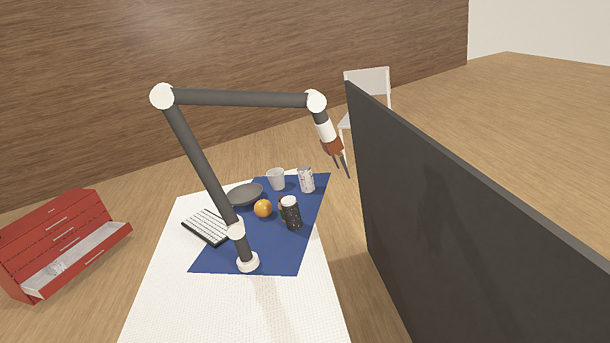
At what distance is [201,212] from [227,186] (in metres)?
0.26

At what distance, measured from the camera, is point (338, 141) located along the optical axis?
1.02 m

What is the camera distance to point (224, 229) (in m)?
1.37

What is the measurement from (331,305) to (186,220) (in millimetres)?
834

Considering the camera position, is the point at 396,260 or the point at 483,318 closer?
the point at 483,318

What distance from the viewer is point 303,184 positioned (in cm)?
149.9

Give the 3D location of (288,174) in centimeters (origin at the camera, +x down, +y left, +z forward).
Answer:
(1.6, 8.9, 173.9)

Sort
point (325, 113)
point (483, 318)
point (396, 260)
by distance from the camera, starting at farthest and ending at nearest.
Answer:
point (396, 260) > point (325, 113) > point (483, 318)

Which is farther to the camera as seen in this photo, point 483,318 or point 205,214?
point 205,214

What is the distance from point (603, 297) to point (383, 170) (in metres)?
0.90

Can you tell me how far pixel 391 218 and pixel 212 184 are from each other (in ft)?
2.54

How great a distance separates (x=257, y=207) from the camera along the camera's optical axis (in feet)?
4.53

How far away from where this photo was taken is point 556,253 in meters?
0.50

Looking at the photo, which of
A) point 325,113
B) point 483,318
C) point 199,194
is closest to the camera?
point 483,318

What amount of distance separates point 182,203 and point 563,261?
5.142ft

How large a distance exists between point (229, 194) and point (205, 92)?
790mm

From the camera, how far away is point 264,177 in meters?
1.75

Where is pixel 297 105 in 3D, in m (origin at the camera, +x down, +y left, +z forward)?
(-0.193, 0.021, 0.945)

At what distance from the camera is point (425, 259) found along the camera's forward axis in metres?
1.08

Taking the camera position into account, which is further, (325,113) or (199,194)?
(199,194)

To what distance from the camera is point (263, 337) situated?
35.41 inches

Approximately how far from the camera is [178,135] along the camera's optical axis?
2.953 ft

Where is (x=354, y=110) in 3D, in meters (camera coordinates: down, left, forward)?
(-0.293, -0.237, 1.565)
